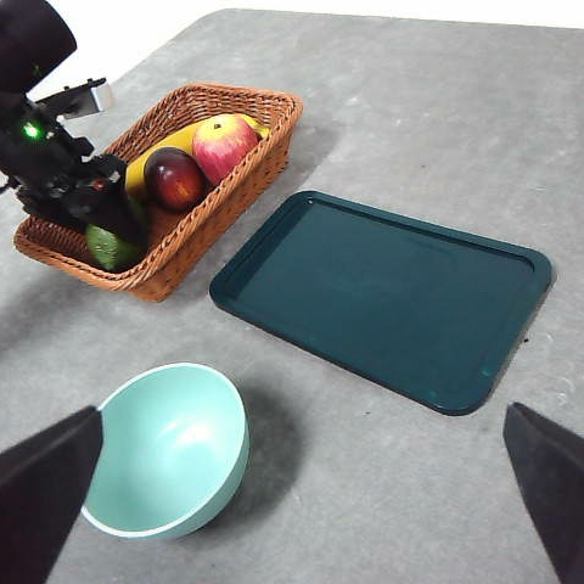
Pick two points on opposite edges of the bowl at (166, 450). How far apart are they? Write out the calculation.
Real span ~ 11.6 cm
Edges: (156, 538), (186, 363)
Apparent span = sqrt((186 - 156)**2 + (538 - 363)**2) = 178 px
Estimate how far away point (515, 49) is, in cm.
66.2
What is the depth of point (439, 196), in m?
0.53
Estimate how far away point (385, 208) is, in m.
0.54
